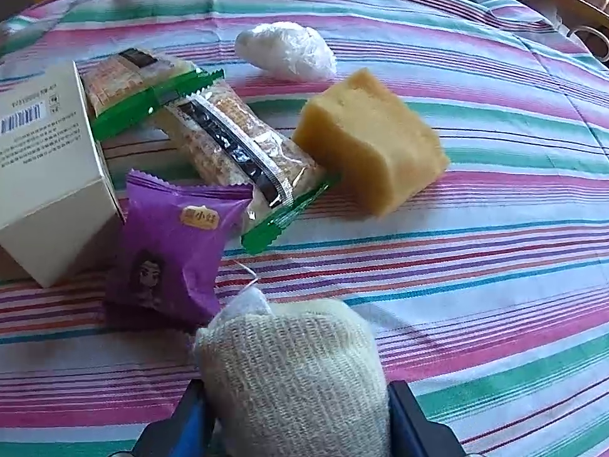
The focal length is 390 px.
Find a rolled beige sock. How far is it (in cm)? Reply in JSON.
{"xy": [300, 405], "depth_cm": 9.9}
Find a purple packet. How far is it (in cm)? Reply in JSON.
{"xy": [171, 248], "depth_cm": 13.5}
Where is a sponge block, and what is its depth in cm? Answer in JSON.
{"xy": [369, 141], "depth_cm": 16.7}
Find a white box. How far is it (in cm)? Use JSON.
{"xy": [46, 173], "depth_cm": 12.1}
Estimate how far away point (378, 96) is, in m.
0.186
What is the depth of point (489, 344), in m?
0.166
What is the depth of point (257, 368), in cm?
10.3
